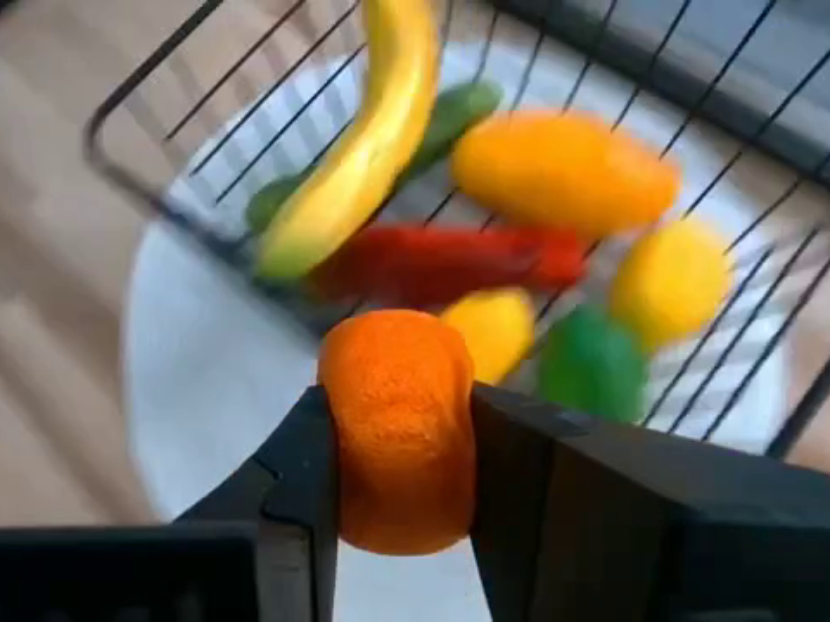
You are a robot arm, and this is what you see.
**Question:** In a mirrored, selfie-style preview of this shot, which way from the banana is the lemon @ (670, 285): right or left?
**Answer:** left

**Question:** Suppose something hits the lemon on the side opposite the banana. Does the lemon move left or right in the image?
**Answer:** left

